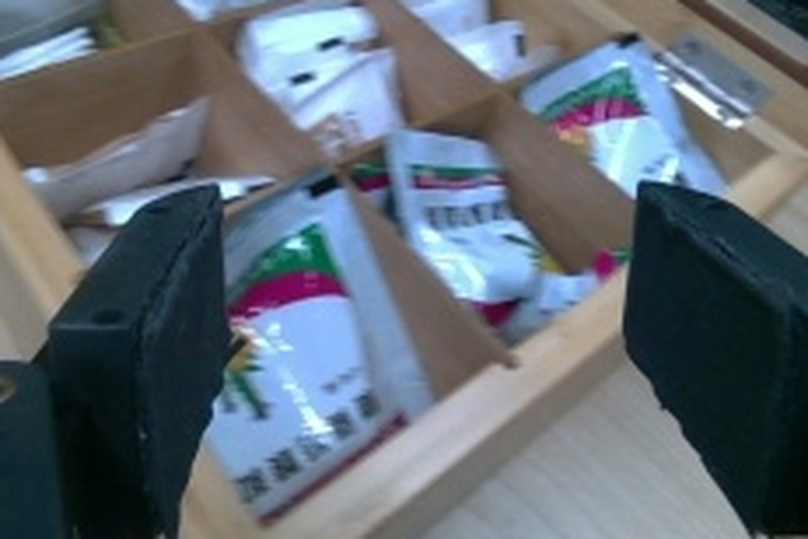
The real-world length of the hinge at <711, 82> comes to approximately 4 cm.
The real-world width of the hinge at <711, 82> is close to 2 cm.
